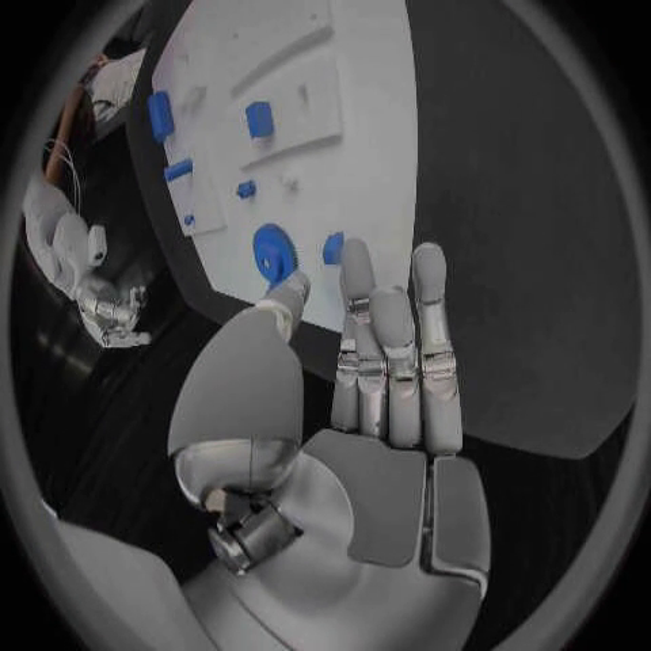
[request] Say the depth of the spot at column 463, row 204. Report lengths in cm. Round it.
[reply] about 10 cm
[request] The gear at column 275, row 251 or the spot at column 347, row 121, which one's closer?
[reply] the spot at column 347, row 121
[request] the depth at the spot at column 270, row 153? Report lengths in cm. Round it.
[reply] about 13 cm
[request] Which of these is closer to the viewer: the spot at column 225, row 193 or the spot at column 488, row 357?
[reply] the spot at column 488, row 357
